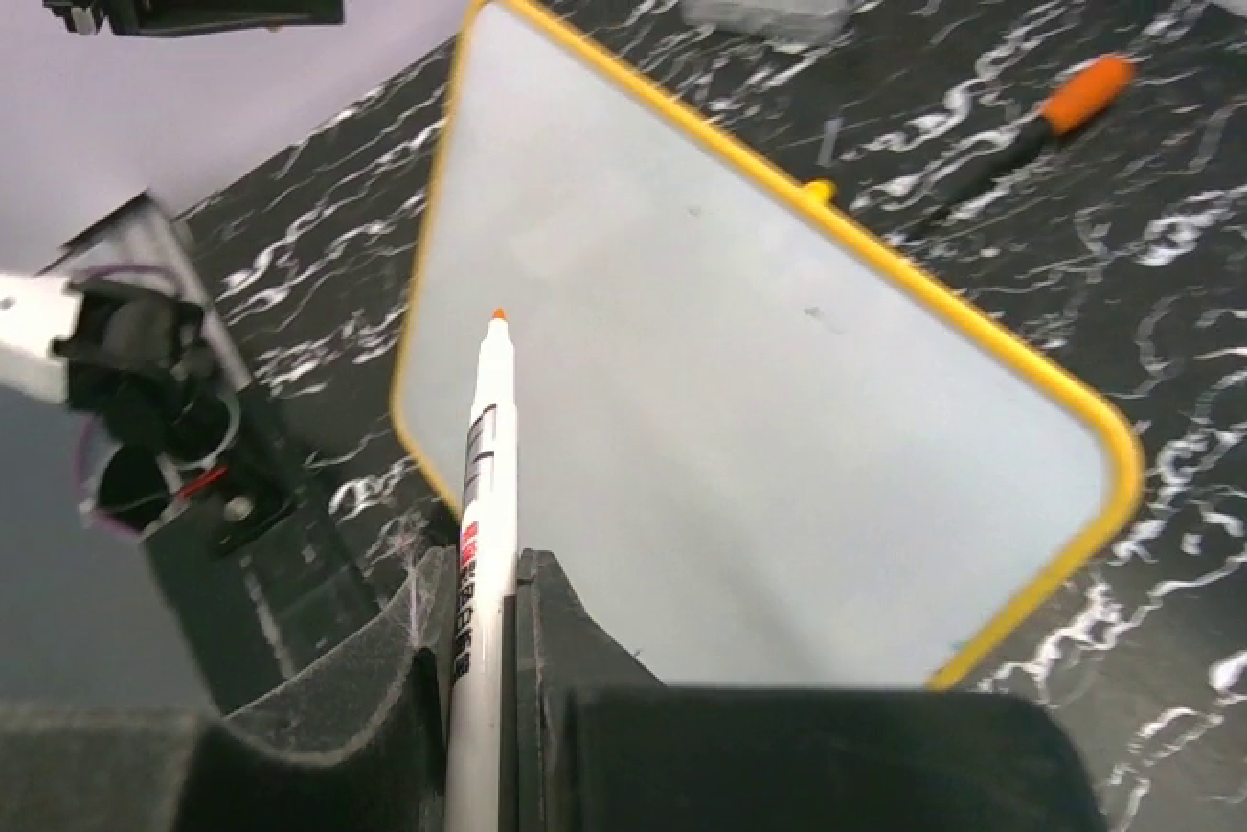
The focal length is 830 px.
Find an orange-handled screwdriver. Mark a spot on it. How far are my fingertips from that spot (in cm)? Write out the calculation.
Where the fingertips would meet: at (489, 567), depth ≈ 14.9 cm
Orange-handled screwdriver: at (1083, 96), depth ≈ 53.5 cm
Ahead = object depth - fingertip depth = 53.5 - 14.9 = 38.6 cm
Right of the fingertips ≈ 36.6 cm
Down from the fingertips ≈ -26.0 cm
Distance = sqrt(ahead^2 + right^2 + down^2) = sqrt(38.6^2 + 36.6^2 + (-26.0)^2) = 59.2 cm
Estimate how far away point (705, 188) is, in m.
0.30
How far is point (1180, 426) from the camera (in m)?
0.45
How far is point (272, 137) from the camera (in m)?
0.81
